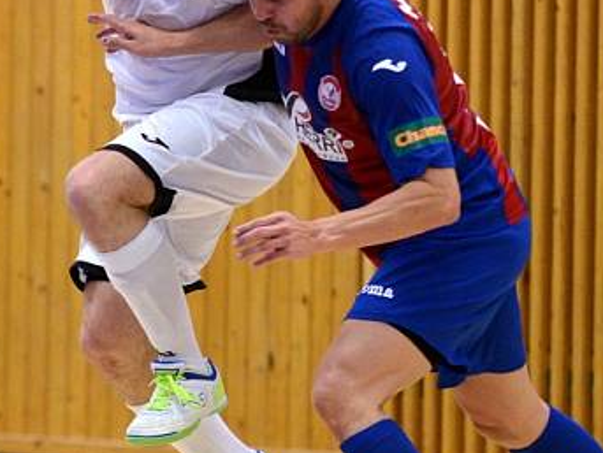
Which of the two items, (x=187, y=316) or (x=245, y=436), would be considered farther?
(x=245, y=436)

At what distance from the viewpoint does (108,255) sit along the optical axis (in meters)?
11.2

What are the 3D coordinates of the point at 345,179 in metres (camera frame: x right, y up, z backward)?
(0.10, 0.10, -10.87)

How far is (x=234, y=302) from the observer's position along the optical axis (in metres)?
19.1

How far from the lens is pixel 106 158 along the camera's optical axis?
37.0ft

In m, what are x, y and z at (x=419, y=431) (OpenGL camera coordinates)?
(0.45, -0.78, -18.71)

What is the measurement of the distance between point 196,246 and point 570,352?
641cm

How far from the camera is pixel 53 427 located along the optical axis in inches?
773

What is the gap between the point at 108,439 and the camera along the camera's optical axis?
19.5 m

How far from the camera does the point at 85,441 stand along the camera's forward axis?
19.5 metres

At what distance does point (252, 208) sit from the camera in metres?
19.0

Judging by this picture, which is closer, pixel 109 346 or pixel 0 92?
pixel 109 346

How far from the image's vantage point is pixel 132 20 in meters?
11.5

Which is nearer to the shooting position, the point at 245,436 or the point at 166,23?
the point at 166,23

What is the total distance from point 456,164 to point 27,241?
8.96 meters

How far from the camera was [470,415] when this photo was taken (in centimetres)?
1115

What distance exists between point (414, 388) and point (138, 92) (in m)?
6.84

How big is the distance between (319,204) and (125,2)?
7.13 metres

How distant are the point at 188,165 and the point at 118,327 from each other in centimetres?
56

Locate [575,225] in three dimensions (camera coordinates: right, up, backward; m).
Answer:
(1.02, 0.00, -18.27)

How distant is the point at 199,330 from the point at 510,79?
1680 millimetres
